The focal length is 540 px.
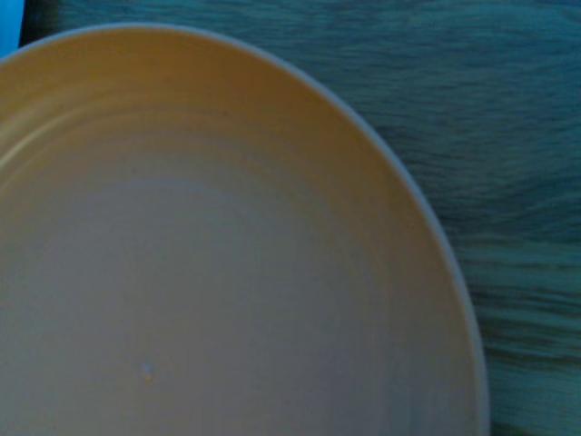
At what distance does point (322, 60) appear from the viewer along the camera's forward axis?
146 millimetres

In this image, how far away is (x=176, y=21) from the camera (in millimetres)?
161

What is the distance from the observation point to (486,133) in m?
0.132

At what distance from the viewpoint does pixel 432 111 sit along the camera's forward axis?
0.136m

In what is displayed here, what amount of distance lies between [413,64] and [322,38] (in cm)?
2.6

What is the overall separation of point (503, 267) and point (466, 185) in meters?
0.021

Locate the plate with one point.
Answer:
[209,262]

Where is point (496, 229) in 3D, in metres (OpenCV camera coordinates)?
(0.048, 0.002, 0.131)

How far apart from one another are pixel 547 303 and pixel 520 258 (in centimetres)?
1.2

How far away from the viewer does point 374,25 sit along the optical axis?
14.2cm

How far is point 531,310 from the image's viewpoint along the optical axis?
12.9 cm

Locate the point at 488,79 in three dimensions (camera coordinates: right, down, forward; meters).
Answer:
(0.046, -0.034, 0.132)

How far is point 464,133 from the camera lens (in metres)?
0.134

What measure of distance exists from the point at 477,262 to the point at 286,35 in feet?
0.257

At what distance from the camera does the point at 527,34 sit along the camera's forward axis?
12.9 centimetres
